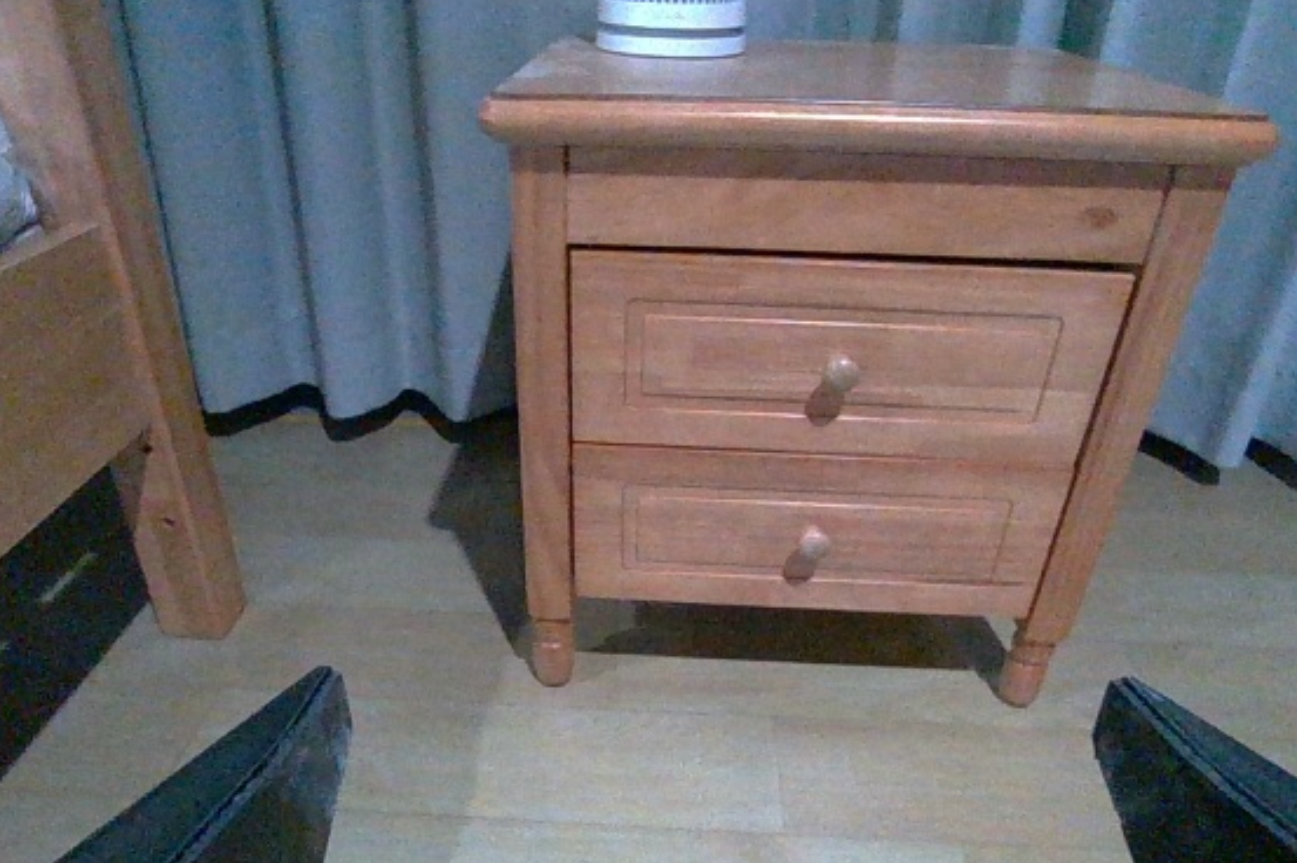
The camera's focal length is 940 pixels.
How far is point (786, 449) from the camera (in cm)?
64.7
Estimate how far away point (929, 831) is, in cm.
67.6
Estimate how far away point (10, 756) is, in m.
0.701
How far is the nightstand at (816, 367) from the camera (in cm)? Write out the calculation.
True span ≈ 41.8 cm
Edges: (518, 354), (1160, 383)
Span in pixels = √((1160 - 518)² + (383 - 354)²) = 643 px
Depth = focal length × true span / span in pixels = 940 × 41.8 / 643 = 61.1 cm
